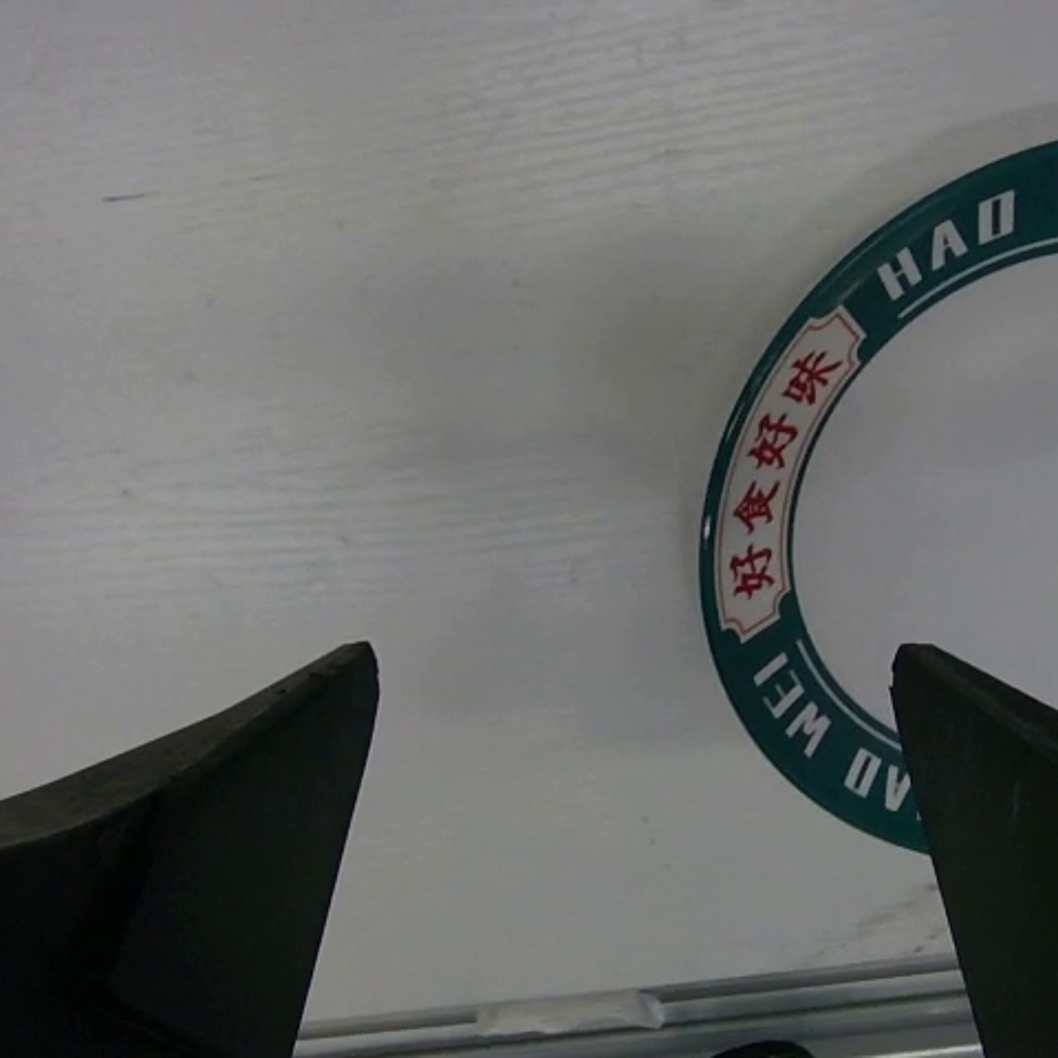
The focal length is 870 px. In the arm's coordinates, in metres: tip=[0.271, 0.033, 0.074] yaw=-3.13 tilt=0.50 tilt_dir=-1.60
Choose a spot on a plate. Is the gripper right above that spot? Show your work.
Plate: at (1030, 446)
Going straight down, the gripper lands at: (624, 510)
Gap right in the picture ~ 0.106 m
Gap up in the picture ~ 0.017 m
Picture right, in the arm's axes = (cos(yaw), sin(yaw)) = (cos(-3.13), sin(-3.13)) = (-1.000, -0.012)
Picture up, in the arm's axes = (-sin(yaw), cos(yaw)) = (0.012, -1.000)
Move = gap right * picture right + gap up * picture up = 0.106 * (-1.000, -0.012) + 0.017 * (0.012, -1.000) = (-0.106, -0.018) m
New position = tip + move = (0.271, 0.033) + (-0.106, -0.018) = (0.165, 0.015) m
Distance to move = sqrt((-0.106)**2 + (-0.018)**2) = 0.108 m
Lined up (within 0.02 m)? 0.108 >= 0.02, so no
